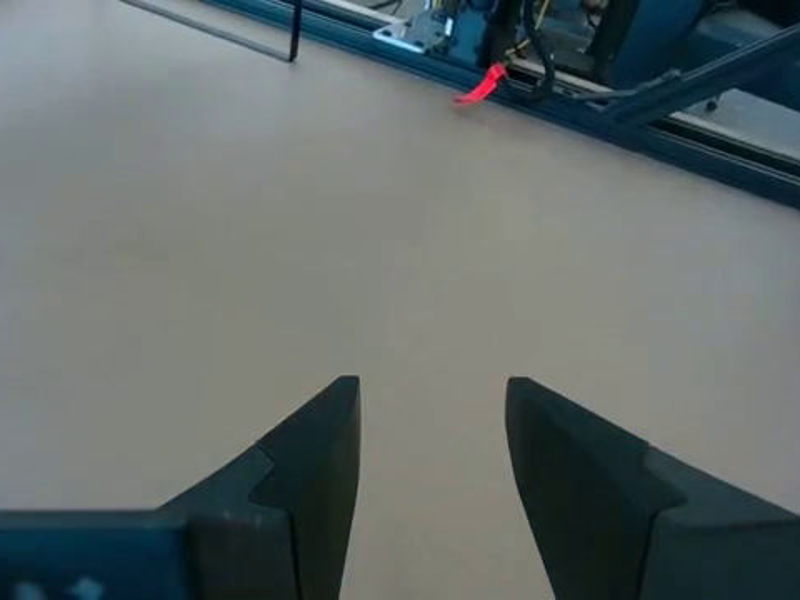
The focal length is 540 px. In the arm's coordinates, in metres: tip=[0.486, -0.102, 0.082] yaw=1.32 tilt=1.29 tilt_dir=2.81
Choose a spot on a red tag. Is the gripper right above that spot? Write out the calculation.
Red tag: pixel (484, 87)
Going straight down, the gripper lands at: (356, 563)
Gap right in the image: about 0.070 m
Gap up in the image: about 0.352 m
Image right, in the arm's axes = (cos(yaw), sin(yaw)) = (cos(1.32), sin(1.32)) = (0.248, 0.969)
Image up, in the arm's axes = (-sin(yaw), cos(yaw)) = (-0.969, 0.248)
Move = gap right * image right + gap up * image up = 0.070 * (0.248, 0.969) + 0.352 * (-0.969, 0.248) = (-0.324, 0.155) m
Goal = tip + move = (0.486, -0.102) + (-0.324, 0.155) = (0.162, 0.053) m
Distance to move = sqrt((-0.324)^2 + 0.155^2) = 0.359 m
Lined up (within 0.02 m)? 0.359 >= 0.02, so no
